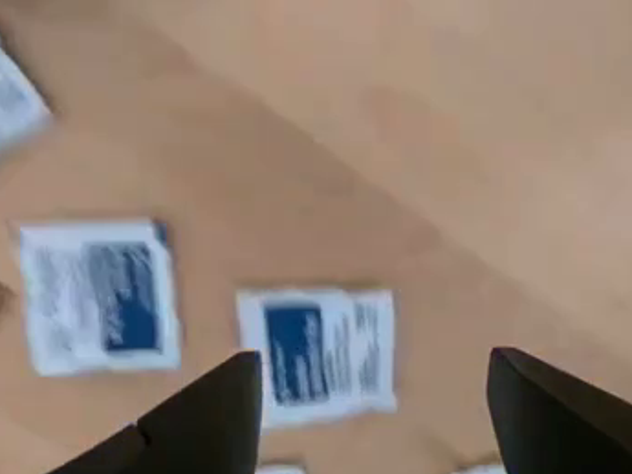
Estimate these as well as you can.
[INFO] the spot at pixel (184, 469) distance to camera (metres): 0.06
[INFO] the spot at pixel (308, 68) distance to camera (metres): 0.16
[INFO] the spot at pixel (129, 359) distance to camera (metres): 0.19
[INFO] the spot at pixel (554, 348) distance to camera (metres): 0.19
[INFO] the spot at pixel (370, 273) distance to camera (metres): 0.18
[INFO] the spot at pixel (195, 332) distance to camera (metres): 0.19
